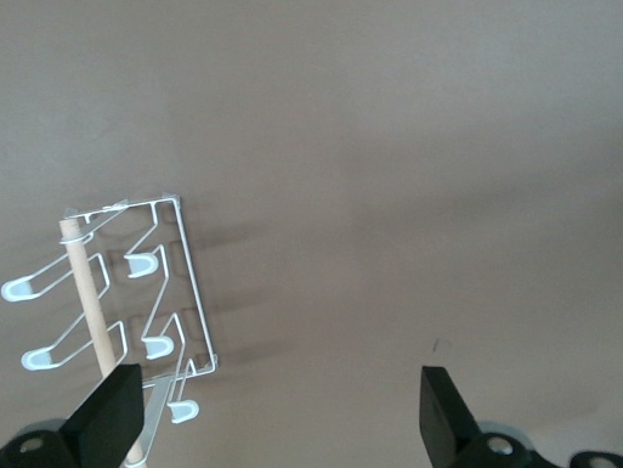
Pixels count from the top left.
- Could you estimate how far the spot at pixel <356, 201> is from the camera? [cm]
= 59.9
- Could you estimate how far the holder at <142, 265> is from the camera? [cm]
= 41.9
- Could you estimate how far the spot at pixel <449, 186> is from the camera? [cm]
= 61.2
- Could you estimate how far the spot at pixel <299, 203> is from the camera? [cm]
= 58.9
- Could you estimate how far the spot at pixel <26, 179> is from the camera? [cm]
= 53.8
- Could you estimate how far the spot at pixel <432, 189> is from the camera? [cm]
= 61.0
